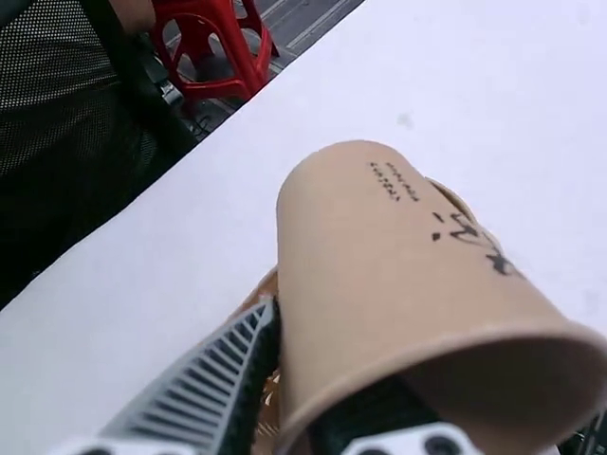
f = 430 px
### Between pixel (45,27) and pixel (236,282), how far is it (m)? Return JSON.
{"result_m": 0.398}

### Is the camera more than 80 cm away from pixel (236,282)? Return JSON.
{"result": false}

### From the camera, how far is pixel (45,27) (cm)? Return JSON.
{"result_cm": 50.5}

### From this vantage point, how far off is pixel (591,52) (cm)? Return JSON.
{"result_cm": 41.4}

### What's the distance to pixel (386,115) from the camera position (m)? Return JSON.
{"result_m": 0.432}

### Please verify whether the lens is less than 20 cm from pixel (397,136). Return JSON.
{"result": false}

